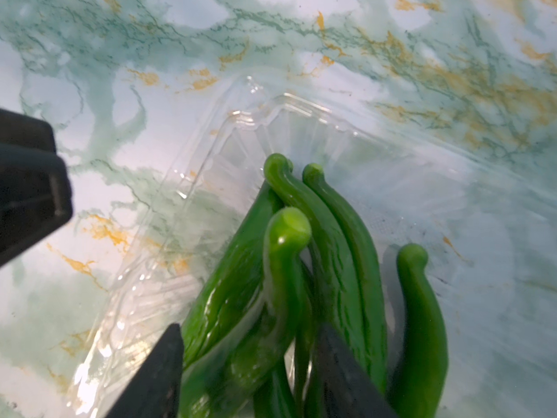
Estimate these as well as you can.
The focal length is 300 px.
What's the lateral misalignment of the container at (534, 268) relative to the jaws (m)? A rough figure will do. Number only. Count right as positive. 0.13
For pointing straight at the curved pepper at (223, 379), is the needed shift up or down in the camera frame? down
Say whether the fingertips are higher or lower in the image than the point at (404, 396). higher
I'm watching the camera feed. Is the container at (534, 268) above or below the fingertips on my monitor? above
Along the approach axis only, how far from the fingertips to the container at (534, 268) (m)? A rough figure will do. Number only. 0.04
